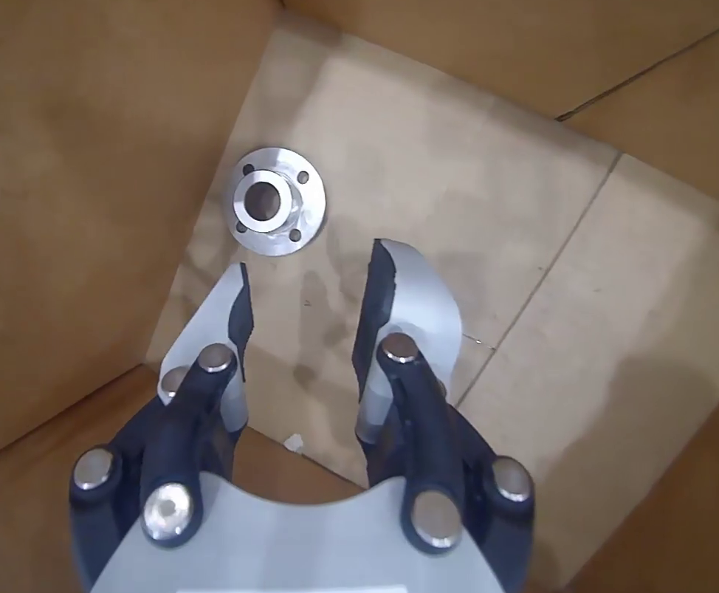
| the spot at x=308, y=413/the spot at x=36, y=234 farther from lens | The spot at x=308, y=413 |
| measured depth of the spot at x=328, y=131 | 17.5 centimeters |
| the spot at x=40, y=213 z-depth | 8.9 centimeters |
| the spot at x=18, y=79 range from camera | 6.6 centimeters |
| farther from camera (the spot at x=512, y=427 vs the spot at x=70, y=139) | The spot at x=512, y=427 |
